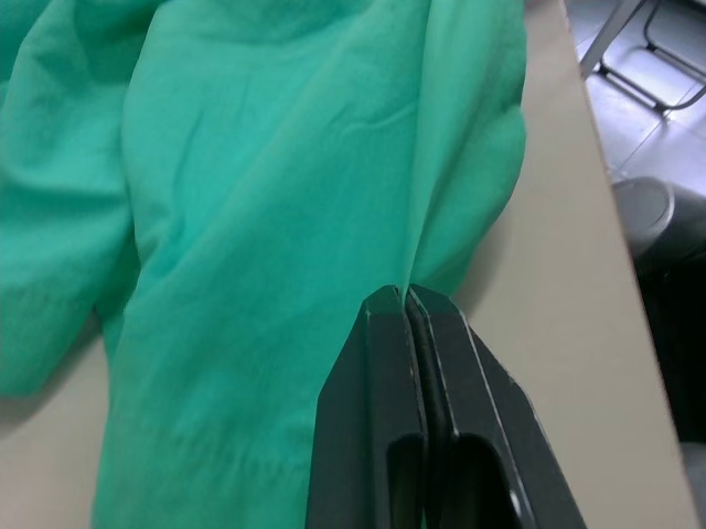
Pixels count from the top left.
camera range to the point at (x=391, y=243) (m): 0.114
camera range to the point at (x=191, y=470) (m): 0.088
camera range to the point at (x=206, y=420) (m): 0.092
